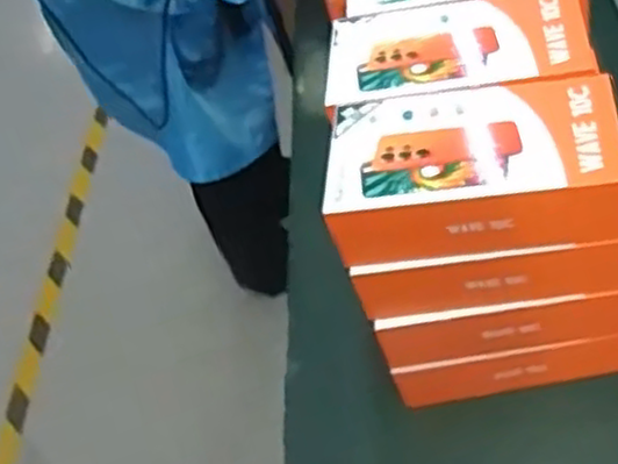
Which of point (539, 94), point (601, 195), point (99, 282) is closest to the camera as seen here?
point (601, 195)

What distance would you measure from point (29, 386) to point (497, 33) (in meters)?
1.370

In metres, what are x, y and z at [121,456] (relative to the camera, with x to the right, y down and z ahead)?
(-0.313, 0.390, 1.553)

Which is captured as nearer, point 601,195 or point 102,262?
point 601,195

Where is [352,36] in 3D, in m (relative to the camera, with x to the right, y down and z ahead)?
(0.034, -0.145, 0.595)

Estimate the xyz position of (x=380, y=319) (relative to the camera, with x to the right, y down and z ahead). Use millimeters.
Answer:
(52, 60, 566)

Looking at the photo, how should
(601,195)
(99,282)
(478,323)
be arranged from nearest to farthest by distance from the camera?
(601,195), (478,323), (99,282)

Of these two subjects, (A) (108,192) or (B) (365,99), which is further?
(A) (108,192)

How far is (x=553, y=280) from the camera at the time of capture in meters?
0.522

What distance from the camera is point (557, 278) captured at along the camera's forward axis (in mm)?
520

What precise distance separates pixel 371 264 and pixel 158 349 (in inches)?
47.60

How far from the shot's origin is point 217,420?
1.548 m

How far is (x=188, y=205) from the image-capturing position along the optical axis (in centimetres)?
191.1

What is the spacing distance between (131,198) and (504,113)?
5.129ft

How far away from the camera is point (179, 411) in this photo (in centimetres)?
157.6

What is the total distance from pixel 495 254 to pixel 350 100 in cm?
14.6

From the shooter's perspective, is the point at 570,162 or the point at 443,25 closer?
the point at 570,162

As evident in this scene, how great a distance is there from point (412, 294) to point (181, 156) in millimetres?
720

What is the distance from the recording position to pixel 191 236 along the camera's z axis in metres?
1.846

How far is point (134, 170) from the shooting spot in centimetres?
202.6

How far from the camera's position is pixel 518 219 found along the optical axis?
0.482 meters

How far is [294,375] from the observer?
691 mm

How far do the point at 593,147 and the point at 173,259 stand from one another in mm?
1427
